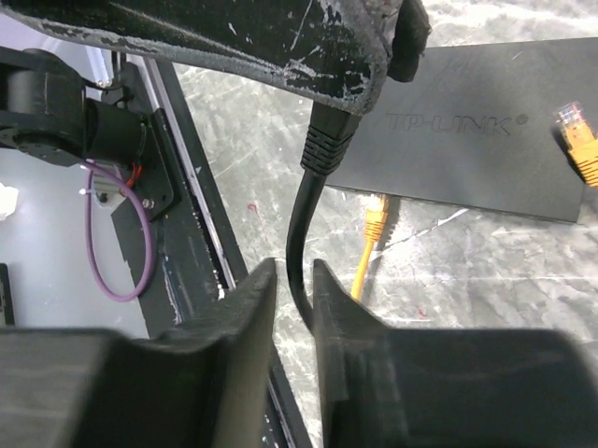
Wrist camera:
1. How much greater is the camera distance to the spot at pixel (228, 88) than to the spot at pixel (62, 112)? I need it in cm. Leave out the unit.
5.1
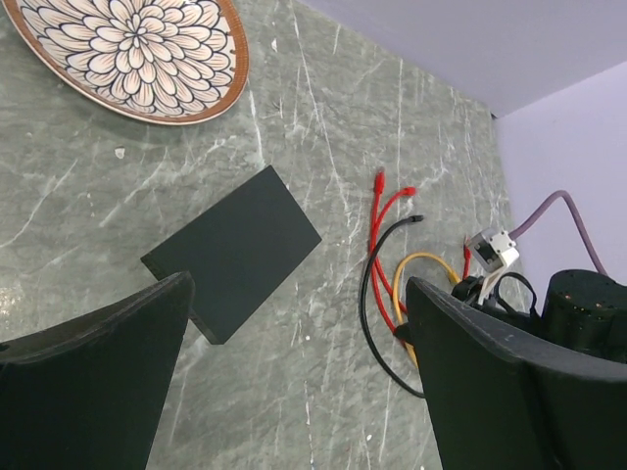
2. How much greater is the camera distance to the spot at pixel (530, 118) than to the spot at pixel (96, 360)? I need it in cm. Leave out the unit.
75.7
